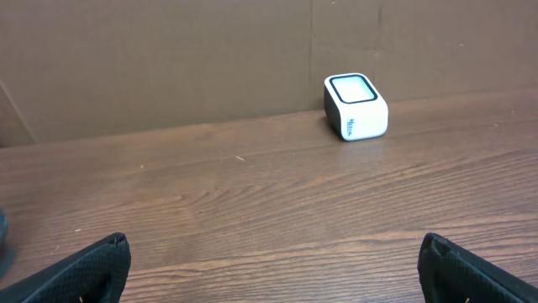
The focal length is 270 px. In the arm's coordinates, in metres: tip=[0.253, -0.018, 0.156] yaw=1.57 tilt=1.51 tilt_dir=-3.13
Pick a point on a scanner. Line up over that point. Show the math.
Scanner: pixel (356, 107)
Spot straight below the gripper: below the picture
Offset right in the picture ≈ 0.143 m
Offset up in the picture ≈ 0.390 m
Picture right, in the arm's axes = (cos(yaw), sin(yaw)) = (cos(1.57), sin(1.57)) = (0.001, 1.000)
Picture up, in the arm's axes = (-sin(yaw), cos(yaw)) = (-1.000, 0.001)
Move = offset right · picture right + offset up · picture up = 0.143 · (0.001, 1.000) + 0.390 · (-1.000, 0.001) = (-0.390, 0.143) m
Target = tip + move = (0.253, -0.018) + (-0.390, 0.143) = (-0.137, 0.125) m
Length of the move = √((-0.390)² + 0.143²) = 0.415 m
Already lined up (within 0.02 m)? 0.415 ≥ 0.02, so no
